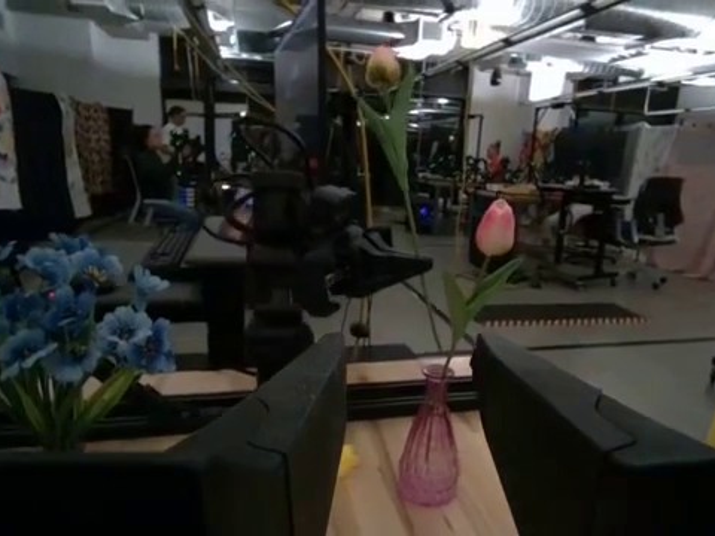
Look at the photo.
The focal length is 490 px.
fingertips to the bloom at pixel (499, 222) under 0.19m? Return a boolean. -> False
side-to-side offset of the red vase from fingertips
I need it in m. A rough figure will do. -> Right by 0.05m.
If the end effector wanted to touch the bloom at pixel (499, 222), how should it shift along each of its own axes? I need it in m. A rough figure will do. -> Right by 0.10m, down by 0.05m, forward by 0.31m.
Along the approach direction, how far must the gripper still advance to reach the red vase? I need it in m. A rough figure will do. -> 0.31m.
